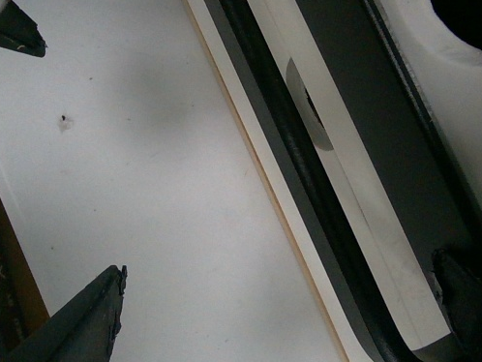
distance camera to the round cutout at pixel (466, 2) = 3.1 inches
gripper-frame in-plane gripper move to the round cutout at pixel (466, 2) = 1.6 inches to the right; 2.5 inches up
